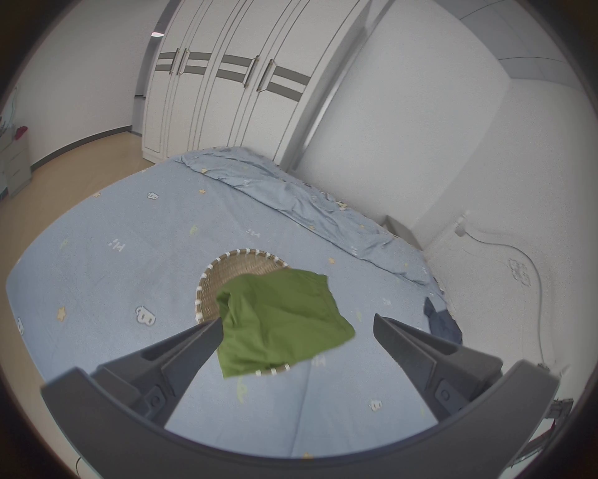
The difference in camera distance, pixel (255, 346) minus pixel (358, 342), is -8.3 inches.
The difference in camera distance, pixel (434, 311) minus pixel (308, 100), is -7.7 inches.
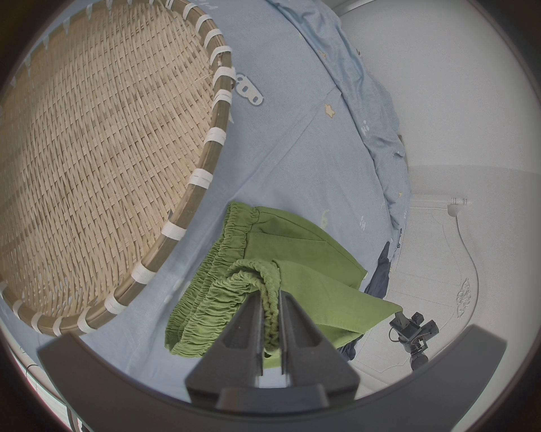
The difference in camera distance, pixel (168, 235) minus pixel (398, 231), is -28.1 inches.
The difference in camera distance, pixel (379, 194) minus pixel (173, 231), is 15.5 inches.
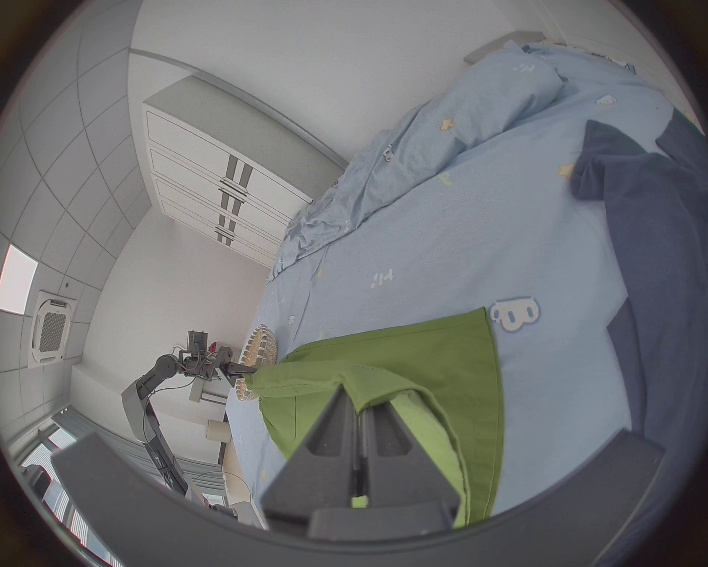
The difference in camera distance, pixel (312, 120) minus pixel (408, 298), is 33.8 inches.
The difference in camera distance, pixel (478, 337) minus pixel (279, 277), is -36.3 inches.
